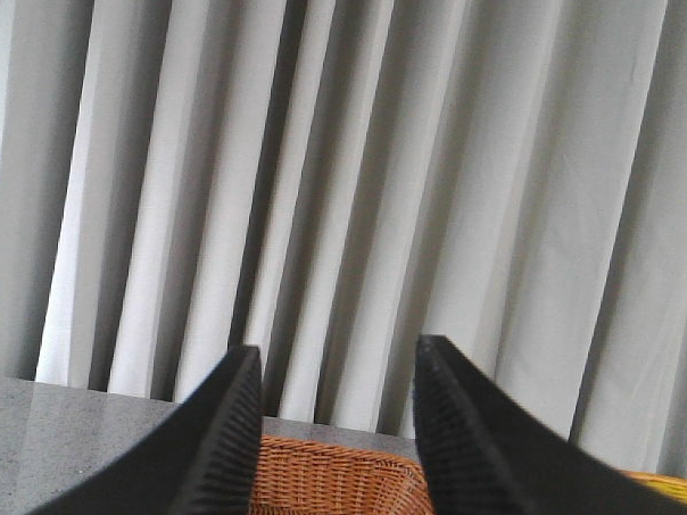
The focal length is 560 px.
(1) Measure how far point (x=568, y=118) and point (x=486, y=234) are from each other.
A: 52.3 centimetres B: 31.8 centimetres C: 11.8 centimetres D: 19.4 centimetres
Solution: D
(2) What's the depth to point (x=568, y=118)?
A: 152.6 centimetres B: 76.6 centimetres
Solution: B
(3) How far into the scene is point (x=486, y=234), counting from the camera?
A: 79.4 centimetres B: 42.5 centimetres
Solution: A
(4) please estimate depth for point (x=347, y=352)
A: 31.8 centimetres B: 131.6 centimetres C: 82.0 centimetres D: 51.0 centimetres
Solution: C
